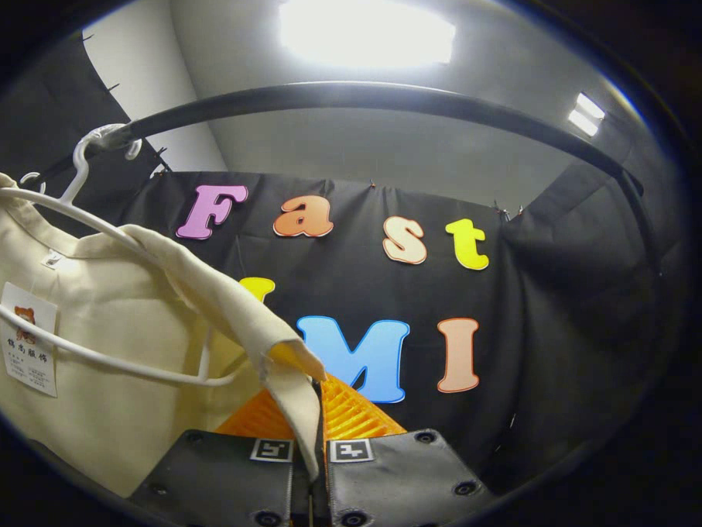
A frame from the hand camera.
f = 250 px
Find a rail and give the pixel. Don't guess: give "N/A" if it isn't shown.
(370, 103)
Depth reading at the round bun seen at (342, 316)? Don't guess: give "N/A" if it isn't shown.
N/A
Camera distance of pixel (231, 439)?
0.2 ft
